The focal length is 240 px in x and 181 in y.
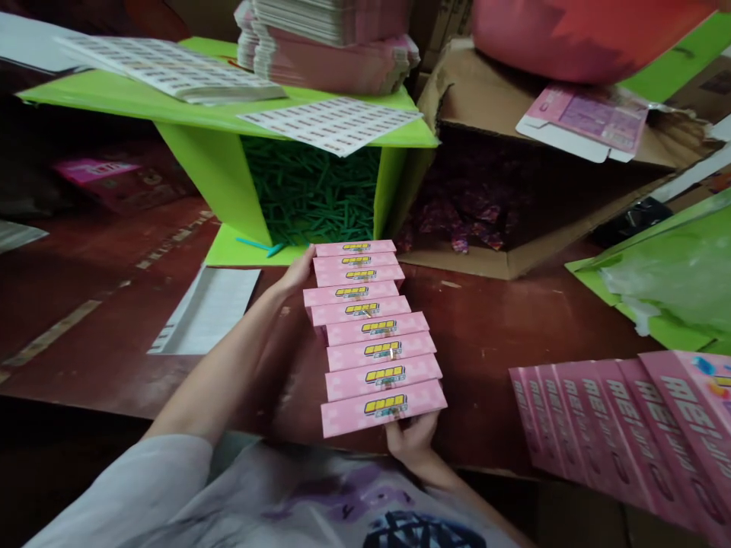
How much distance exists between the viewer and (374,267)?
0.379 m

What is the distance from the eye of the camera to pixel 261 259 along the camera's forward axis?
0.585m

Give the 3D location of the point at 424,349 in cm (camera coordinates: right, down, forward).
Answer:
(7.5, 12.5, 29.7)

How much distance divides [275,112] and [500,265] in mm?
622

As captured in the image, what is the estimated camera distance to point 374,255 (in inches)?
15.57

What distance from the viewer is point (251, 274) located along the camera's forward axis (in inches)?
21.98

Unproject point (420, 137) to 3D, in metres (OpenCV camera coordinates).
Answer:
(0.073, -0.237, 0.310)

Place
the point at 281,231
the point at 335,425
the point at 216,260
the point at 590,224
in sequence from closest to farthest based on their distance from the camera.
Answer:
the point at 335,425, the point at 590,224, the point at 216,260, the point at 281,231

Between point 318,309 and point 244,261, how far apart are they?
0.343 metres

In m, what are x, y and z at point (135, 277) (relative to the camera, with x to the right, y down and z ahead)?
(-0.469, 0.008, 0.552)

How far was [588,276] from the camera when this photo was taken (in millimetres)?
650

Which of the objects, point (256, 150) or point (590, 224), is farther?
point (256, 150)

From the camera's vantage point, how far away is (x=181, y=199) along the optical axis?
2.322 ft

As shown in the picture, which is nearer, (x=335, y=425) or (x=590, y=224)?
(x=335, y=425)

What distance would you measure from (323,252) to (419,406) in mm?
298

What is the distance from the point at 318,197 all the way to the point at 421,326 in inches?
21.74

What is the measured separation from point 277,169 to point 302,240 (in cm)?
24.7

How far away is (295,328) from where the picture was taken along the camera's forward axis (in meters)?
0.499

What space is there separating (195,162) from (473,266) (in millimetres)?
650

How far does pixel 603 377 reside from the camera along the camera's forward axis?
0.935 feet

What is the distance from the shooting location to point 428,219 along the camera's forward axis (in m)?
0.656

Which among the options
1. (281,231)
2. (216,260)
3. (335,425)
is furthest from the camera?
(281,231)
